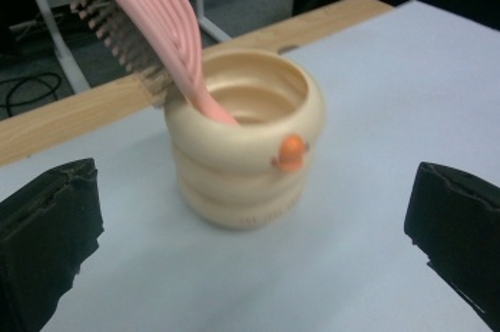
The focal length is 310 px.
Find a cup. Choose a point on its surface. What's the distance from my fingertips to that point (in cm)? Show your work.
Where the fingertips would meet: pixel (250, 181), depth ≈ 11.4 cm
Cup: pixel (242, 163), depth ≈ 17.4 cm
Ahead = object depth − fingertip depth = 17.4 − 11.4 = 6.0 cm
Right of the fingertips ≈ 0.1 cm
Down from the fingertips ≈ -0.6 cm
Total distance = √(ahead² + right² + down²) = √(6.0² + 0.1² + (-0.6)²) = 6.0 cm
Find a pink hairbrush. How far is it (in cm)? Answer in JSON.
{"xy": [159, 22], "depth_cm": 15.9}
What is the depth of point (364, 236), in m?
0.232
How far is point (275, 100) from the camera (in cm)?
23.5
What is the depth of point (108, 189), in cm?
26.1
